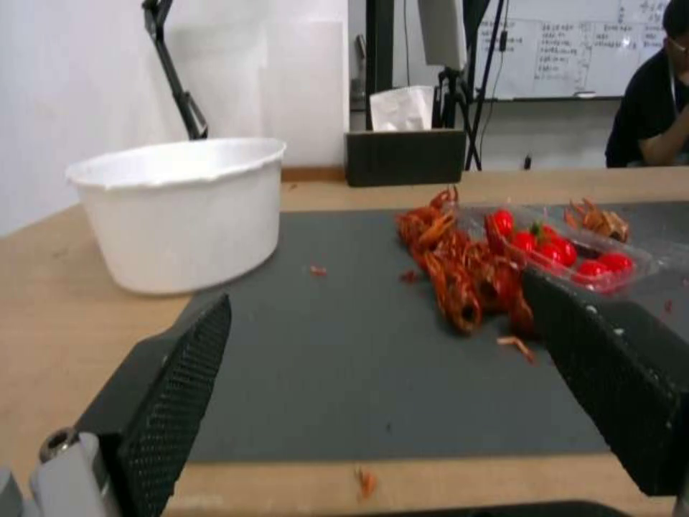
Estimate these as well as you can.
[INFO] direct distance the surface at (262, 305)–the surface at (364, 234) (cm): 18.5
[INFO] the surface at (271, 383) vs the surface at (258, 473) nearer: surface at (258, 473)
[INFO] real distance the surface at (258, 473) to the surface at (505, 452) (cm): 13.3
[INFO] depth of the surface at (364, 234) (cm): 46.8
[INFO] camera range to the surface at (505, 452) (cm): 18.6
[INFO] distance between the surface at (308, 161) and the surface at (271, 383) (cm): 55.6
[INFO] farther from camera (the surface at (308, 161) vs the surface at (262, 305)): surface at (308, 161)
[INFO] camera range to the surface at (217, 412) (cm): 22.0
